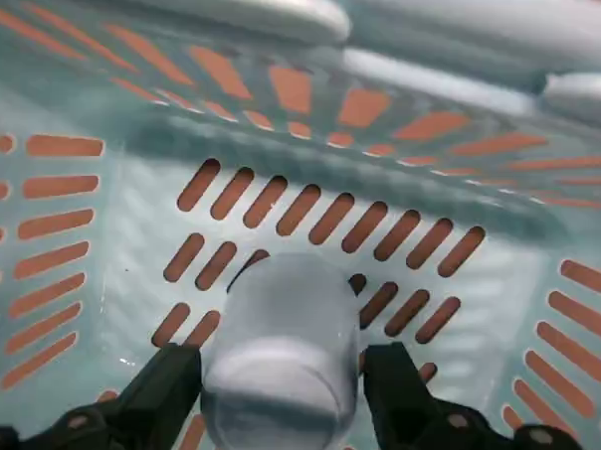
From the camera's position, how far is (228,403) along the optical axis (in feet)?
0.387

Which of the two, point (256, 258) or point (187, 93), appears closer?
point (187, 93)

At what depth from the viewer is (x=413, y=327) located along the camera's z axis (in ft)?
0.702

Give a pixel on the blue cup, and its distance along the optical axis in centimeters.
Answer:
(277,391), 11.6 centimeters

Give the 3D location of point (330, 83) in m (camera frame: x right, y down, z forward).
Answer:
(0.006, -0.029, 0.080)

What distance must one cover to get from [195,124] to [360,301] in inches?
5.09

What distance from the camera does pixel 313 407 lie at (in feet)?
0.378

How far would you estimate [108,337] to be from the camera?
0.733ft

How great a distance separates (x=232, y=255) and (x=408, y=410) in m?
0.136

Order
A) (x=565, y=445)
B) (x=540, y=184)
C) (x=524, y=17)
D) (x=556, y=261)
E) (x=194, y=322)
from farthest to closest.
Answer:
(x=194, y=322) → (x=556, y=261) → (x=540, y=184) → (x=565, y=445) → (x=524, y=17)

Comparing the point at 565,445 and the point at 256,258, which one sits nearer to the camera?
the point at 565,445

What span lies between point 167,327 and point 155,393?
0.410ft

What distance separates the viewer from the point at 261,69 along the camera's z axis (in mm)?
83

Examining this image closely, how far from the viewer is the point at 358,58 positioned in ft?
0.208

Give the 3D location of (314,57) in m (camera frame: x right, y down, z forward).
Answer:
(0.003, -0.029, 0.067)

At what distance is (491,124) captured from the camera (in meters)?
0.077

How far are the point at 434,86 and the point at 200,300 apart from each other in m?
0.184

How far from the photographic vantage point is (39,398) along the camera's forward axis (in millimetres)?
180
